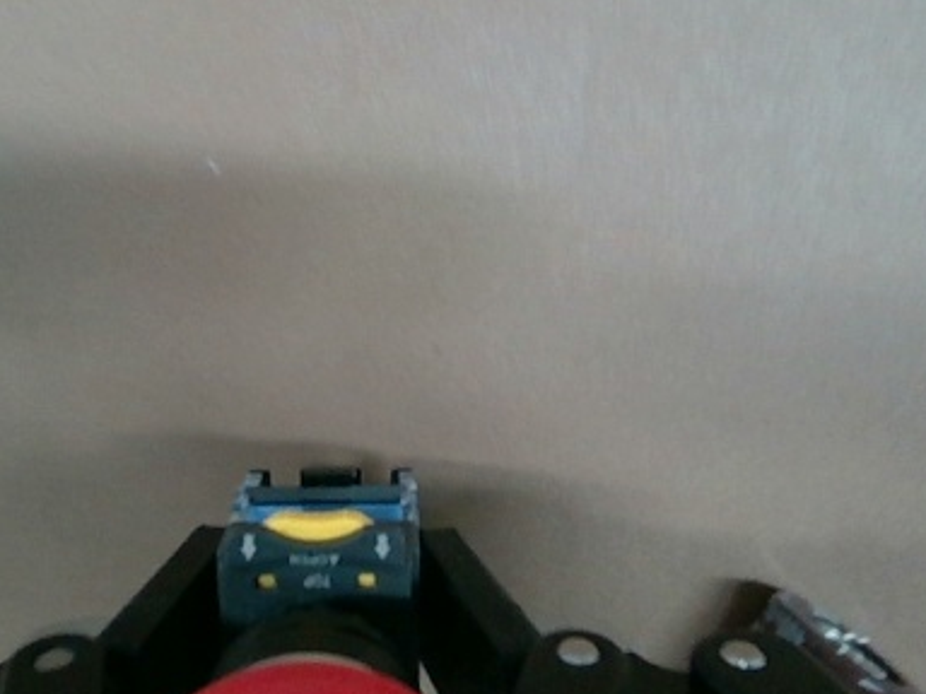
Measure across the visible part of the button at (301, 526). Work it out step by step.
Real span: about 1.4 cm
Edge pixels: (266, 526), (367, 526)
Apparent span = 367 - 266 = 101 px
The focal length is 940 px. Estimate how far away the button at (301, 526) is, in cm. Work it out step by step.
Depth = focal length * real span / apparent span = 940 * 1.4 / 101 = 13.0 cm
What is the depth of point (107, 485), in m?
0.180
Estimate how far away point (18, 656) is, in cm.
11.1
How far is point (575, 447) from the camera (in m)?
0.180
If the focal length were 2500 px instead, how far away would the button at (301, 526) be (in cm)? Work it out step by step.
Depth = focal length * real span / apparent span = 2500 * 1.4 / 101 = 34.7 cm
